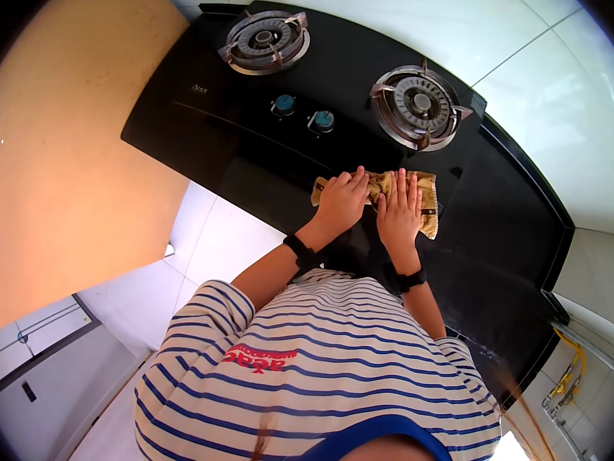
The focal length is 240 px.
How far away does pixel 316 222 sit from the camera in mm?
419

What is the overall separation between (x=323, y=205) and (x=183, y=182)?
40.69 inches

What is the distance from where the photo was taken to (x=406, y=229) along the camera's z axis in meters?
0.43

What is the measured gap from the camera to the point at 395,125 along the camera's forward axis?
0.44 metres

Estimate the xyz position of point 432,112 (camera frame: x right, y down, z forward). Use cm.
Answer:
(28.3, -27.6, 43.6)

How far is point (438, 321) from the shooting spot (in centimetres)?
38.0

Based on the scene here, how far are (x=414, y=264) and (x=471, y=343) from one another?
47.2cm

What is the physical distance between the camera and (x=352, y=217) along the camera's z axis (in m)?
0.43

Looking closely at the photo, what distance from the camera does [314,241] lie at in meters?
0.41

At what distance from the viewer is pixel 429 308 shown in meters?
0.39

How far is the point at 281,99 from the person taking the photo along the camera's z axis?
429 millimetres

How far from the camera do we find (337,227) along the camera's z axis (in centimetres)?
41.9

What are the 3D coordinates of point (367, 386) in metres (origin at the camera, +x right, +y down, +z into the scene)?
(0.050, 0.129, 0.161)

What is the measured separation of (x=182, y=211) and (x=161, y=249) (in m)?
0.28

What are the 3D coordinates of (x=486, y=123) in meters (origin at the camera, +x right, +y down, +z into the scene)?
(0.516, -0.325, 0.487)

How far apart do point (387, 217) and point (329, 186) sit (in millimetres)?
128

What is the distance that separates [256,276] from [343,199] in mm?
200

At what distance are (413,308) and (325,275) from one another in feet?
0.74
